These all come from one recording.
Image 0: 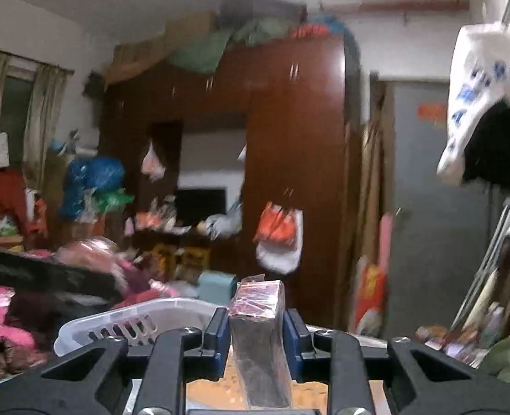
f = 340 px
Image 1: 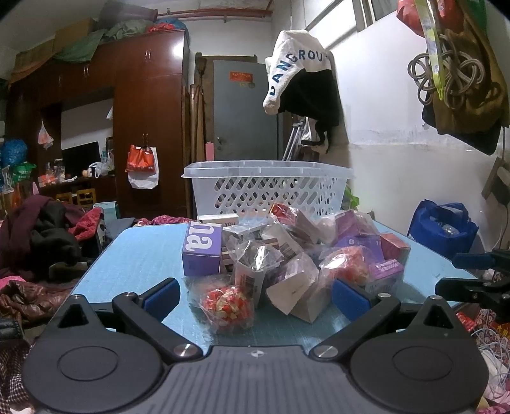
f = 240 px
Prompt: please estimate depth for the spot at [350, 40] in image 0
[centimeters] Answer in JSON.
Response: {"value_cm": 247}

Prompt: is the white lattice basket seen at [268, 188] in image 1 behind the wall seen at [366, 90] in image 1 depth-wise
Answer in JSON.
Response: {"value": false}

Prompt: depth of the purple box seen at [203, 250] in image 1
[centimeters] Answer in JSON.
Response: {"value_cm": 22}

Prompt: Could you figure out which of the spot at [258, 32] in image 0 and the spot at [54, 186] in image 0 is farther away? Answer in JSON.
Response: {"value": "spot at [54, 186] in image 0"}

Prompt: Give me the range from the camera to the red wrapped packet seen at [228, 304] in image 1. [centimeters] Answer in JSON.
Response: {"value_cm": 19}

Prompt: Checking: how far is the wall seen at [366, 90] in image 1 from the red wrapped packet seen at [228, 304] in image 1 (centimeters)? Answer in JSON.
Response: {"value_cm": 126}

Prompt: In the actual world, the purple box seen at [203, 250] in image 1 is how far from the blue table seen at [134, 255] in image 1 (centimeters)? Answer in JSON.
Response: {"value_cm": 19}

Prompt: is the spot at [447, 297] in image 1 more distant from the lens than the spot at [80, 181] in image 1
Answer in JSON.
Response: {"value": false}

